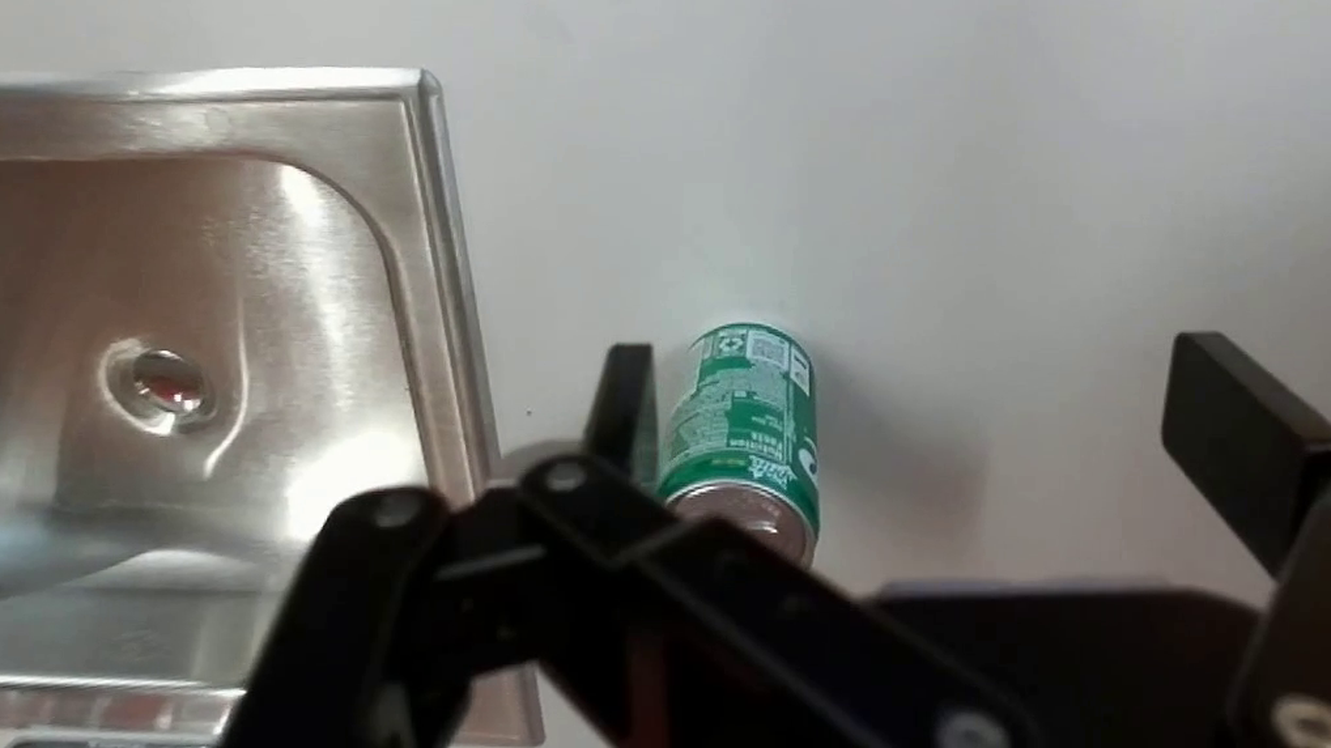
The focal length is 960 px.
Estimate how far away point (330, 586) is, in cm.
9.7
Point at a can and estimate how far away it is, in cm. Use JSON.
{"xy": [743, 413], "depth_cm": 33.1}
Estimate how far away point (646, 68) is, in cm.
34.8
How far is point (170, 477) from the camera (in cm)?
59.0
